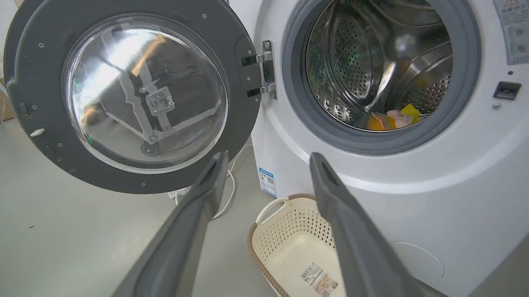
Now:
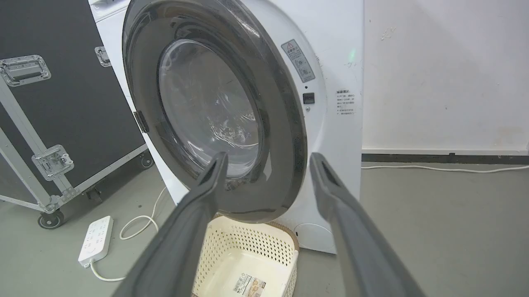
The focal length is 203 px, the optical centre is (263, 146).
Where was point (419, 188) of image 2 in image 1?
out of view
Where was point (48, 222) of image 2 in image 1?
[148, 150]
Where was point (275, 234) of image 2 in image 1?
hidden
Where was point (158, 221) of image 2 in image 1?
[235, 175]
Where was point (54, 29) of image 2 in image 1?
out of view
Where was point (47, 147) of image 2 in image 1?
[156, 85]
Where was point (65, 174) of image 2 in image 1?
[167, 113]
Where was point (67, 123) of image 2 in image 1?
hidden
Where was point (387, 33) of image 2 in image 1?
out of view
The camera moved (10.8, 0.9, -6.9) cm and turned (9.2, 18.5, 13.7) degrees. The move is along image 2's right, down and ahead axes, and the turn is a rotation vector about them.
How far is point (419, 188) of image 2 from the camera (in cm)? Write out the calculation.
In image 1: out of view, so can't triangulate
Depth ≈ 76.8 cm
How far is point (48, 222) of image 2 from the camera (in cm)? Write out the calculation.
In image 1: (148, 150)
Lens distortion: too large to triangulate
Depth ≈ 95.2 cm
